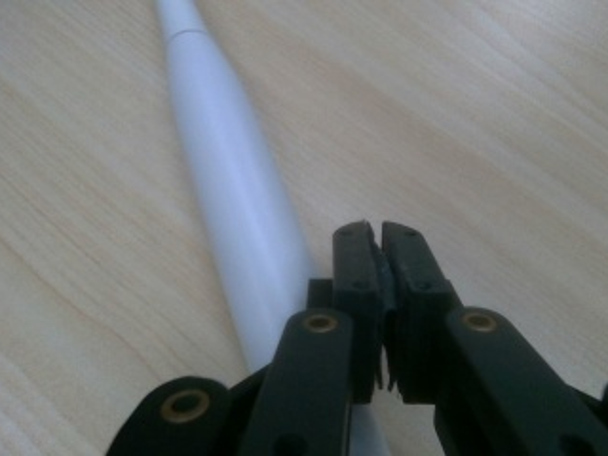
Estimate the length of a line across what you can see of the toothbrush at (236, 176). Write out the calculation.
True span ≈ 2.5 cm
Opposite edges: (195, 189), (274, 166)
Apparent span = √((274 − 195)² + (189 − 166)²) = 82 px
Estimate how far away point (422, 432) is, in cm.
11.7
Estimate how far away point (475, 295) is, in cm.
13.0
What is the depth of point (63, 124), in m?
0.14
